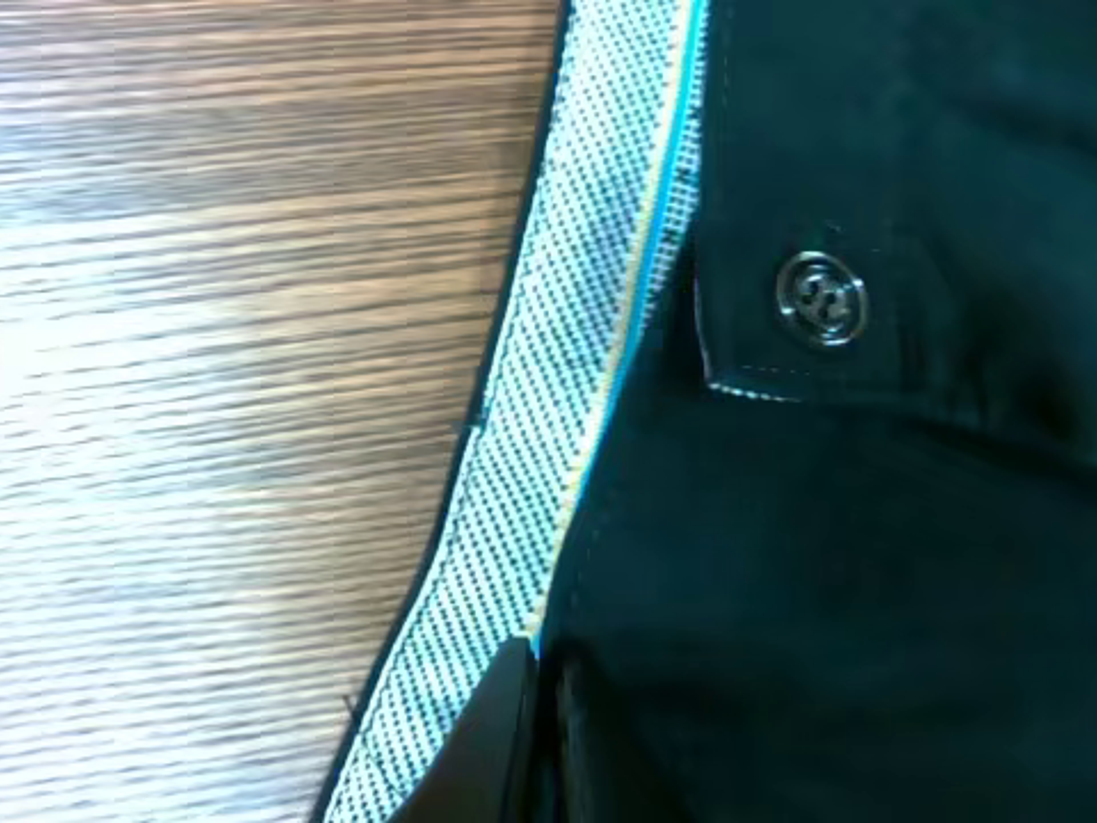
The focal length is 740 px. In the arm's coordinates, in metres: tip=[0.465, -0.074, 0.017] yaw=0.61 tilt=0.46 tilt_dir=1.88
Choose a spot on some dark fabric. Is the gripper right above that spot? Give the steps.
Dark fabric: pixel (915, 602)
Spot straight below the gripper: (532, 637)
Gap right in the picture ≈ 0.066 m
Gap up in the picture ≈ 0.002 m
Picture right, in the arm's axes = (cos(yaw), sin(yaw)) = (cos(0.61), sin(0.61)) = (0.820, 0.573)
Picture up, in the arm's axes = (-sin(yaw), cos(yaw)) = (-0.573, 0.820)
Move = gap right * picture right + gap up * picture up = 0.066 * (0.820, 0.573) + 0.002 * (-0.573, 0.820) = (0.053, 0.039) m
Target = tip + move = (0.465, -0.074) + (0.053, 0.039) = (0.518, -0.035) m
Distance to move = sqrt(0.053^2 + 0.039^2) = 0.066 m
Lined up (within 0.02 m)? 0.066 >= 0.02, so no
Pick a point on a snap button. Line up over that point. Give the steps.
Snap button: pixel (819, 286)
Spot straight below the gripper: (532, 637)
Gap right in the picture ≈ 0.046 m
Gap up in the picture ≈ 0.055 m
Picture right, in the arm's axes = (cos(yaw), sin(yaw)) = (cos(0.61), sin(0.61)) = (0.820, 0.573)
Picture up, in the arm's axes = (-sin(yaw), cos(yaw)) = (-0.573, 0.820)
Move = gap right * picture right + gap up * picture up = 0.046 * (0.820, 0.573) + 0.055 * (-0.573, 0.820) = (0.006, 0.071) m
Target = tip + move = (0.465, -0.074) + (0.006, 0.071) = (0.471, -0.003) m
Distance to move = sqrt(0.006^2 + 0.071^2) = 0.071 m
Lined up before moving (within 0.02 m)? 0.071 >= 0.02, so no
